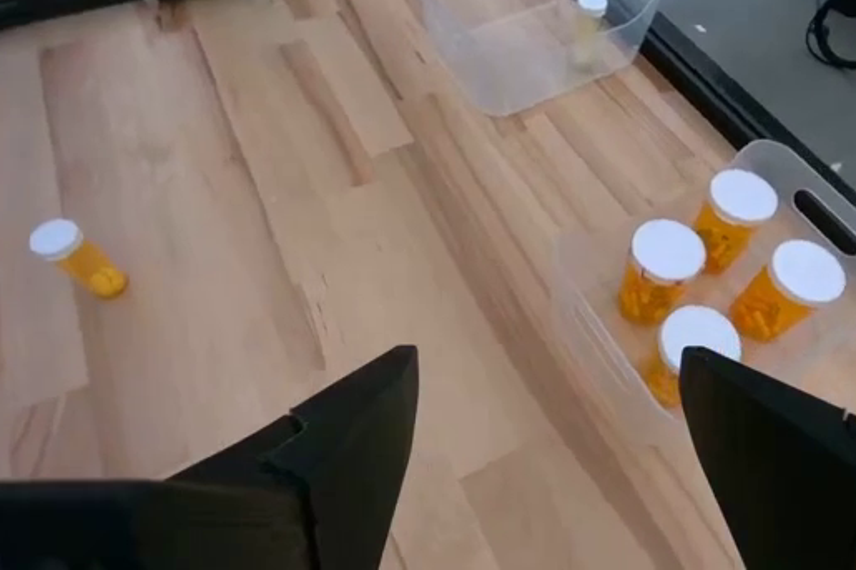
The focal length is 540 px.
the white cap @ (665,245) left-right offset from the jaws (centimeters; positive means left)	-8.8
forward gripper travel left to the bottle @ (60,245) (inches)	8.5
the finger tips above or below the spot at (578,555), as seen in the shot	above
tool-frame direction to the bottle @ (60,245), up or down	down
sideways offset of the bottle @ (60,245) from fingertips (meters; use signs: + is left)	+0.284
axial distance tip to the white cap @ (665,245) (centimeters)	22.3
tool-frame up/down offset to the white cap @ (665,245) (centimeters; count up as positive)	-4.3
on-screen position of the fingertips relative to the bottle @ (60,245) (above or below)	below
